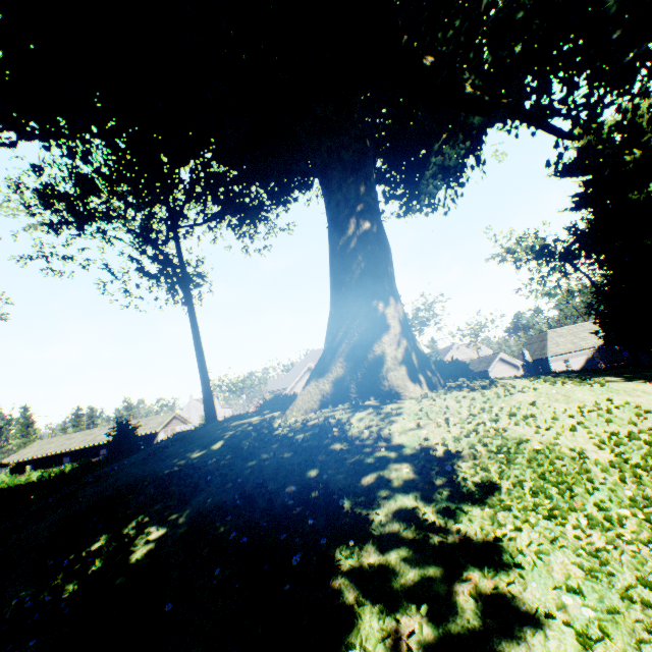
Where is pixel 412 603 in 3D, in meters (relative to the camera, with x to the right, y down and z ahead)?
(0.84, 2.72, 3.19)

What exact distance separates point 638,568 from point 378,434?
12.2 feet

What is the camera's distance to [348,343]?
890 cm

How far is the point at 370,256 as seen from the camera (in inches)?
359

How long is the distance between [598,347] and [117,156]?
211 ft

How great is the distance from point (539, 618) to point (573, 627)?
234 millimetres

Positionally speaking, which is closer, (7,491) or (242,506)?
(242,506)

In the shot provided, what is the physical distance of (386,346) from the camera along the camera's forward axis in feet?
27.8

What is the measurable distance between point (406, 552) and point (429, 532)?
15.4 inches

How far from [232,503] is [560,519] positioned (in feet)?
16.2

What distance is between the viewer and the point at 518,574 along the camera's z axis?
3186 millimetres

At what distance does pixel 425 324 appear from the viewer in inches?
2832

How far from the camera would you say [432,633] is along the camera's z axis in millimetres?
2906

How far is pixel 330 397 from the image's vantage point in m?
8.80

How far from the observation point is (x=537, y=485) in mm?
3961

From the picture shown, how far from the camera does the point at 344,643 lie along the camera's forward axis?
2.95 metres

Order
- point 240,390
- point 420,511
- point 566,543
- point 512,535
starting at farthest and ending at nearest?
point 240,390 → point 420,511 → point 512,535 → point 566,543

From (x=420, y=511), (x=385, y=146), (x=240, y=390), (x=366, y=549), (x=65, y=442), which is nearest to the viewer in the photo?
(x=366, y=549)

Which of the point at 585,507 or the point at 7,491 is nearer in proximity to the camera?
the point at 585,507

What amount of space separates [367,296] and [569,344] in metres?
59.7

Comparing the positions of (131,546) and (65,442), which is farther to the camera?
(65,442)

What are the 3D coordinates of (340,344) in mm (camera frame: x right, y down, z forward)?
(407, 519, 8984)

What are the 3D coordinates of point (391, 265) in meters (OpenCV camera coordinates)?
(1.94, -1.79, 9.65)
